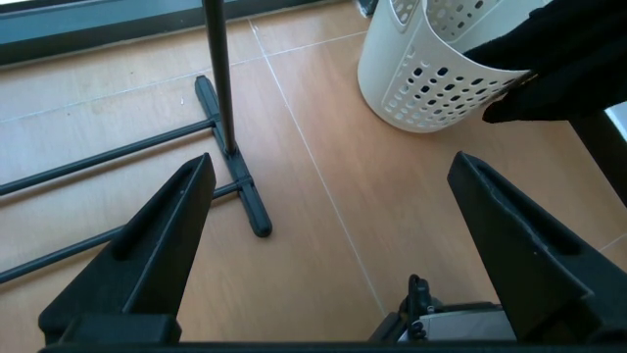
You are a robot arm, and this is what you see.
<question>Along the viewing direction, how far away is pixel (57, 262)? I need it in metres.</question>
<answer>0.634 m</answer>
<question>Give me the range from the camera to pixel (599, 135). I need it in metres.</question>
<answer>0.919 m</answer>
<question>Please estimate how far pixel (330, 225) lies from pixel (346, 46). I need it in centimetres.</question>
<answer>55.3 cm</answer>
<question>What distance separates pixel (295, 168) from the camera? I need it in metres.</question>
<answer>0.813 m</answer>
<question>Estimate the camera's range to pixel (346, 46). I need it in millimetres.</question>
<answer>971 mm</answer>
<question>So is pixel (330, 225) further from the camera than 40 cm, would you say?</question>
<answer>yes</answer>
